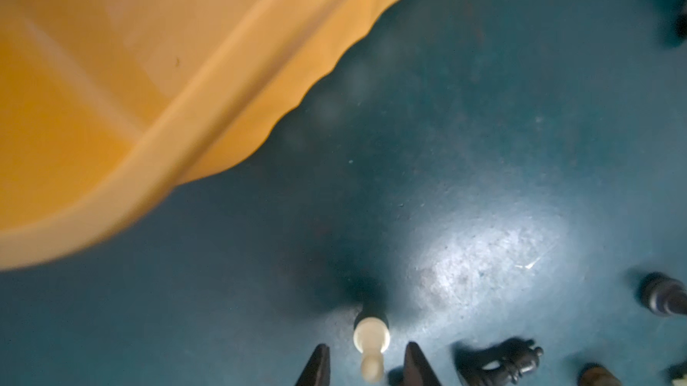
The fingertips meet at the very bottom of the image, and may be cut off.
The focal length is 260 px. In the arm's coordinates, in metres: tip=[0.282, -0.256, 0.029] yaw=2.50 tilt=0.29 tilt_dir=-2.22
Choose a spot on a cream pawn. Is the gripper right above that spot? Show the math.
Cream pawn: pixel (371, 337)
Spot straight below the gripper: (366, 363)
Gap right in the picture ≈ 0.003 m
Gap up in the picture ≈ 0.002 m
Picture right, in the arm's axes = (cos(yaw), sin(yaw)) = (cos(2.50), sin(2.50)) = (-0.801, 0.598)
Picture up, in the arm's axes = (-sin(yaw), cos(yaw)) = (-0.598, -0.801)
Move = gap right * picture right + gap up * picture up = 0.003 * (-0.801, 0.598) + 0.002 * (-0.598, -0.801) = (-0.004, 0.000) m
New position = tip + move = (0.282, -0.256) + (-0.004, 0.000) = (0.278, -0.256) m
Length of the move = sqrt((-0.004)^2 + 0.000^2) = 0.004 m
Lined up (within 0.02 m)? 0.004 < 0.02, so yes
